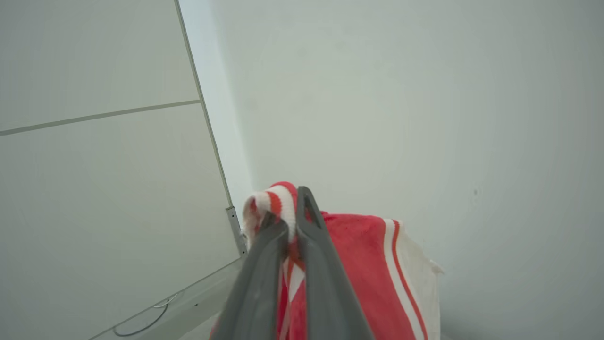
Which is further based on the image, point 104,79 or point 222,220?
point 222,220

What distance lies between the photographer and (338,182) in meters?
0.68

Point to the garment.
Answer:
[358, 268]

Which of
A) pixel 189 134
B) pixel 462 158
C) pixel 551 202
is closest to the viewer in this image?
pixel 551 202

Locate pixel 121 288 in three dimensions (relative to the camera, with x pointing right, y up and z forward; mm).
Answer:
(-717, -400, 891)

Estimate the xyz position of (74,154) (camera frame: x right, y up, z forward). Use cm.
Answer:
(-73.7, 10.8, 71.7)

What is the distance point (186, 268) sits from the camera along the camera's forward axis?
3.417ft

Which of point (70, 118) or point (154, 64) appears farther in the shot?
point (154, 64)

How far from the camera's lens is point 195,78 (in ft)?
2.81

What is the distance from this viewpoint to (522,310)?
41.3cm

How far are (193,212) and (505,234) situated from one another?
1046 mm

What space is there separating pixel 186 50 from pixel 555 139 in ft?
3.26

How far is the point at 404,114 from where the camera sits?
1.591 ft

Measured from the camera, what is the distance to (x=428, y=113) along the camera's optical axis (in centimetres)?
44.7

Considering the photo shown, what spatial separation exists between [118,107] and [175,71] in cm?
23.2

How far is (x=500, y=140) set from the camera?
37.1cm

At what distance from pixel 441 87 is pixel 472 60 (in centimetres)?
6.0

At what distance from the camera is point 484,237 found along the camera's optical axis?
0.43m
